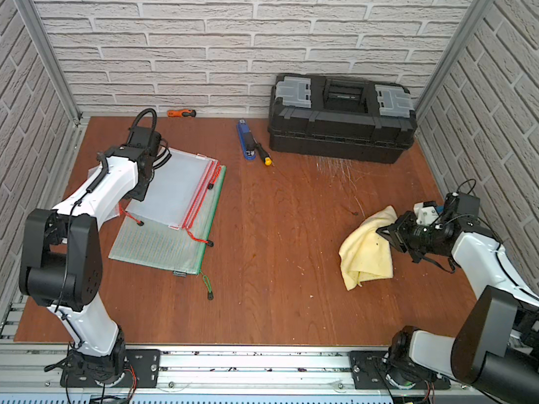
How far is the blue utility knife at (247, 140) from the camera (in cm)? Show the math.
Edge pixels: (241, 119), (253, 161)
Actual size ≈ 14.4 cm
Size in pixels = sqrt((253 - 241)^2 + (161 - 119)^2) = 44 px
Focal length ≈ 360 px
Distance from the camera = focal length * actual size / size in pixels = 360 * 14.4 / 44 = 117.8 cm
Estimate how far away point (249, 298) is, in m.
0.853
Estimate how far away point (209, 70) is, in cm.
113.1
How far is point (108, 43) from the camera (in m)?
1.056
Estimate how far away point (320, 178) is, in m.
1.076
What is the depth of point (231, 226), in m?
0.968
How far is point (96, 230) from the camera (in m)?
0.497
